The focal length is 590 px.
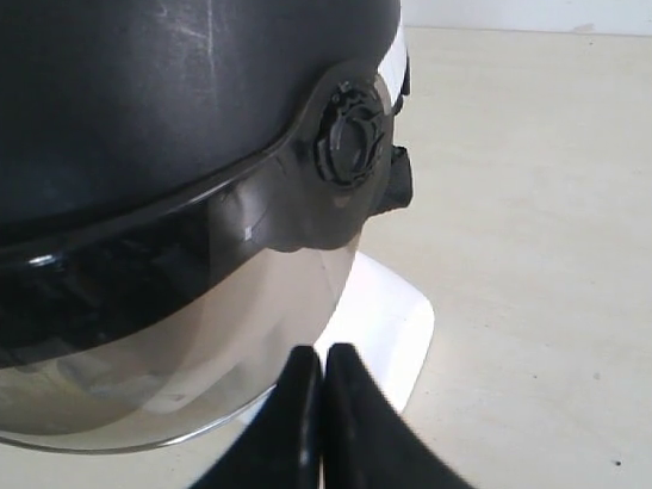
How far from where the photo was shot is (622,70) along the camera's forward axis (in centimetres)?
55.4

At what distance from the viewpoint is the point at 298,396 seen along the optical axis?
9.4 cm

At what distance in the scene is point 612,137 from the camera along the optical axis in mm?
512

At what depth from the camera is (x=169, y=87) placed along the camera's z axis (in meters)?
0.12

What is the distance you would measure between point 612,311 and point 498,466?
0.14m

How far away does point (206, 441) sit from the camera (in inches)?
17.72

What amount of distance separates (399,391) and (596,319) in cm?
15.0

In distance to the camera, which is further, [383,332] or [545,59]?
[545,59]

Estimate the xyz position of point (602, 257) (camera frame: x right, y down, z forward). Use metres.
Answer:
(0.209, 0.009, 0.449)

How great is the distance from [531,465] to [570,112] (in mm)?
323

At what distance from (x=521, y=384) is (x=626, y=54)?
355mm

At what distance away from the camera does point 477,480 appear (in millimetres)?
382

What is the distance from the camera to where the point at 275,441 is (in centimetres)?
8.1

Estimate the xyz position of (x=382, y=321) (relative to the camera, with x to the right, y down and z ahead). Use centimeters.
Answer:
(3.7, 5.0, 38.7)

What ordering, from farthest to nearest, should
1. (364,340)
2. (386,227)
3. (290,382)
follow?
(386,227)
(364,340)
(290,382)

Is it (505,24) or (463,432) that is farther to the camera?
(505,24)

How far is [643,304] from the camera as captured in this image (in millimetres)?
418

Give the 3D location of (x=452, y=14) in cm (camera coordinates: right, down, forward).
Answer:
(14.2, -25.8, 65.8)

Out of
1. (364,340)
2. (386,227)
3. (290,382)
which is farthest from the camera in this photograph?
(386,227)

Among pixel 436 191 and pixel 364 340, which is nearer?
pixel 364 340

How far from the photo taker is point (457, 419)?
0.41 m

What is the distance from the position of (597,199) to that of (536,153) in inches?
2.84

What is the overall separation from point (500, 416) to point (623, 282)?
0.14 meters
